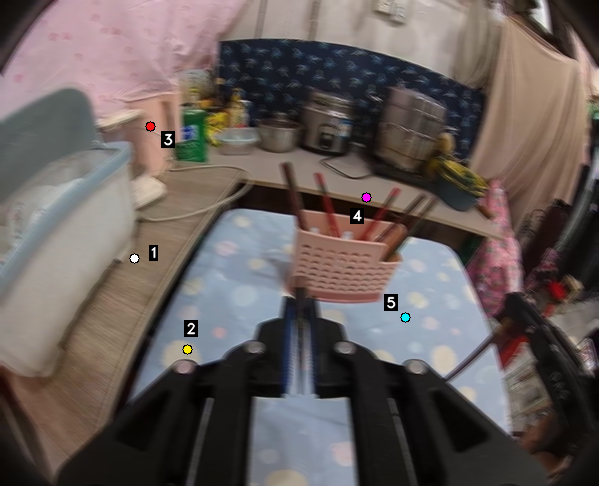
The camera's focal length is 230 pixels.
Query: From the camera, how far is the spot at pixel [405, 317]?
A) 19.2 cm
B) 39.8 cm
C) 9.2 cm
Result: B
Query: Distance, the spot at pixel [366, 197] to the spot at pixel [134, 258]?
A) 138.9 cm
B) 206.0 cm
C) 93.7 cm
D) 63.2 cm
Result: D
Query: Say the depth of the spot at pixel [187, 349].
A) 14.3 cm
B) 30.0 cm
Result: B
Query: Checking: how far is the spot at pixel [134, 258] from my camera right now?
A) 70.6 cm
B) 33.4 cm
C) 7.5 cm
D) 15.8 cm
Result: B
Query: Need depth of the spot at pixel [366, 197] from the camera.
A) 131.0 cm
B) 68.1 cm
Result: B
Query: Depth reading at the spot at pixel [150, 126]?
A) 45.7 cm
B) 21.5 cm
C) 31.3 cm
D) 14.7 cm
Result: A
